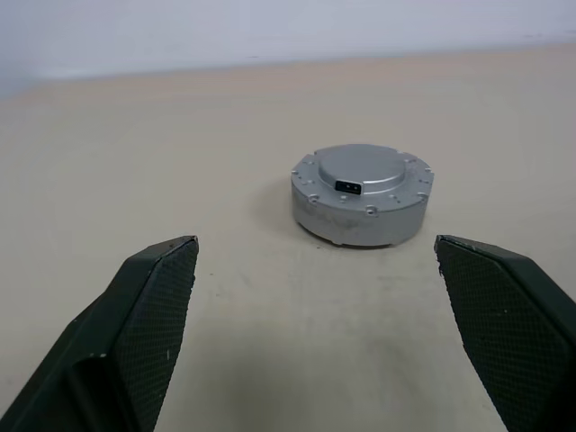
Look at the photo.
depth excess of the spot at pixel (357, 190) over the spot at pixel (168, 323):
4.8 in
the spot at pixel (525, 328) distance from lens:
2.6 in
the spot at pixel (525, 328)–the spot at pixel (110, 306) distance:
3.0 in
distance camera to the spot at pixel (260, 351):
6.1 in
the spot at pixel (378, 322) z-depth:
6.6 in
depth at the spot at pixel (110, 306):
2.5 in
